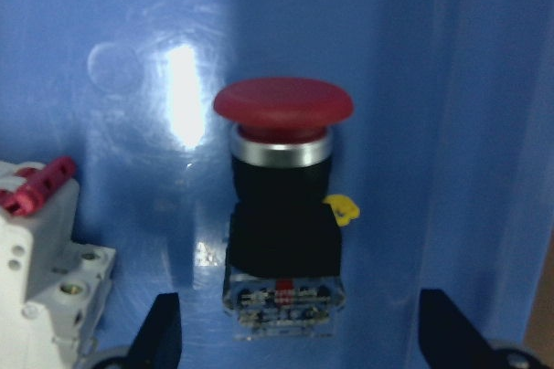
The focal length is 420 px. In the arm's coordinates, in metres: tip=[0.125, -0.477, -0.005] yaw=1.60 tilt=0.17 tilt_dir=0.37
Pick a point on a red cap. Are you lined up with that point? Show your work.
Red cap: pixel (276, 109)
Going straight down, the gripper lands at: (296, 302)
Error right in the picture: about -0.009 m
Error up in the picture: about 0.080 m
Picture right, in the arm's axes = (cos(yaw), sin(yaw)) = (cos(1.60), sin(1.60)) = (-0.029, 1.000)
Picture up, in the arm's axes = (-sin(yaw), cos(yaw)) = (-1.000, -0.029)
Move = error right * picture right + error up * picture up = -0.009 * (-0.029, 1.000) + 0.080 * (-1.000, -0.029) = (-0.080, -0.011) m
Target = tip + move = (0.125, -0.477) + (-0.080, -0.011) = (0.045, -0.488) m
Length of the move = sqrt((-0.080)^2 + (-0.011)^2) = 0.081 m
Lined up (within 0.02 m)? 0.081 >= 0.02, so no
